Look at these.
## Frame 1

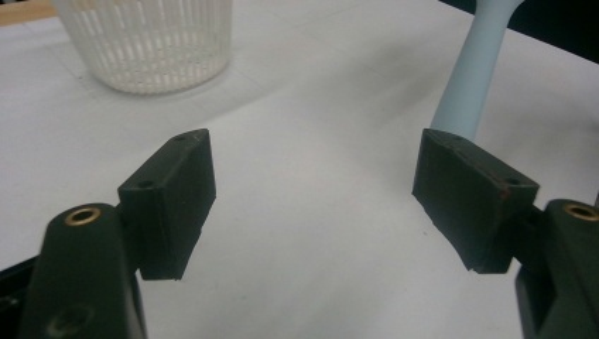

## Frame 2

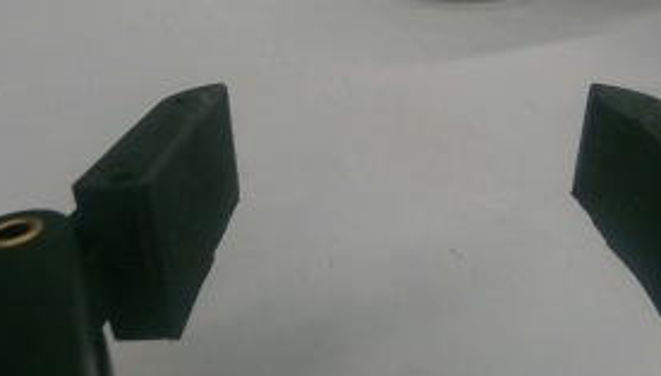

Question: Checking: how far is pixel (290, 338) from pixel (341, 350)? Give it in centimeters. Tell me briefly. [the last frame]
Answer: Straight-line distance, pixel (290, 338) to pixel (341, 350): 1.4cm.

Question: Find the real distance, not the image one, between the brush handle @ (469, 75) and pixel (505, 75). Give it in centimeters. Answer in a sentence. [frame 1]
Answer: Between the brush handle @ (469, 75) and pixel (505, 75), the distance is 23.1cm.

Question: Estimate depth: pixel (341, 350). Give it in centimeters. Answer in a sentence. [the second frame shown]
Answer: Along the camera's viewing axis, pixel (341, 350) is 14.8cm out.

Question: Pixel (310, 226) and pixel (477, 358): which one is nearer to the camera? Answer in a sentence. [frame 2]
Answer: Depth-wise, of pixel (310, 226) and pixel (477, 358), the nearer is pixel (477, 358).

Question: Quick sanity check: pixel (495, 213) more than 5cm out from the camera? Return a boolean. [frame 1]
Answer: True

